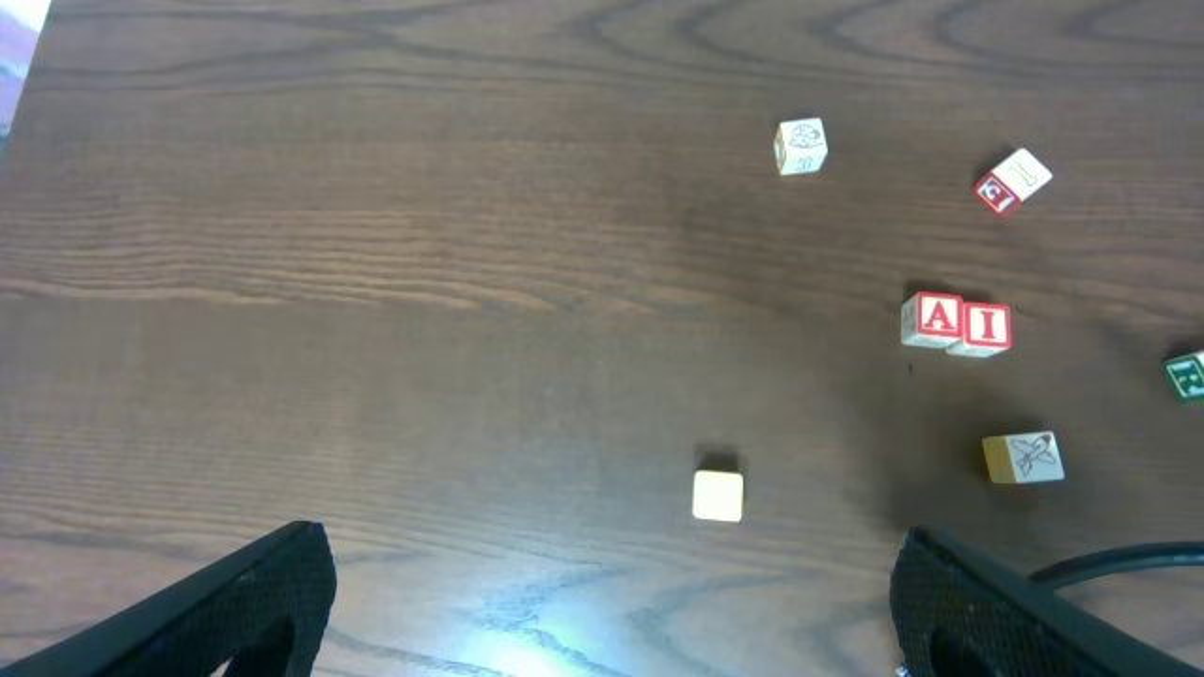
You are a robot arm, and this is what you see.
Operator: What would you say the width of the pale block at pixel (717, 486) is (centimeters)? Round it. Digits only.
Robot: 3
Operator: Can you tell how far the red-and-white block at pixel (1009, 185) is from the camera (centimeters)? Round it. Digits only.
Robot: 43
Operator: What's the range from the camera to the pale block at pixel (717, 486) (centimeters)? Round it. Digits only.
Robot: 39
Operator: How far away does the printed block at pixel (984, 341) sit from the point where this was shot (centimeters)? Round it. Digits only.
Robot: 40
